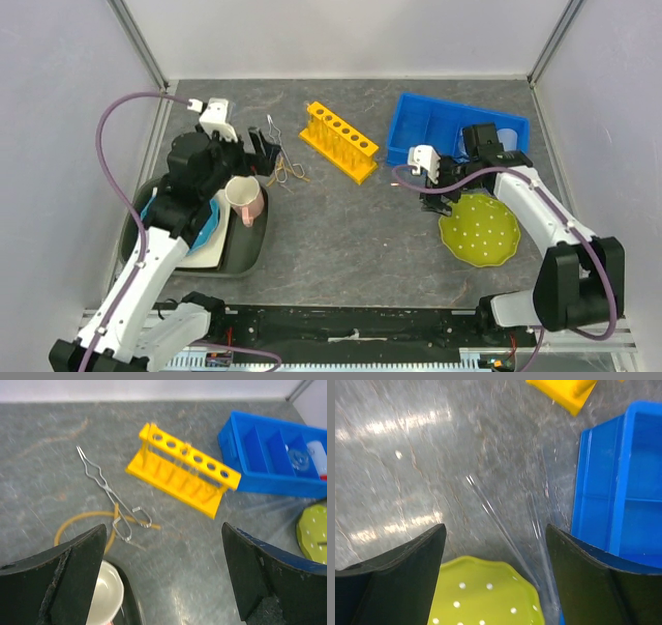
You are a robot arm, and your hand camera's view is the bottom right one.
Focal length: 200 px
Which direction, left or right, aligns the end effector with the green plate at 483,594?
left
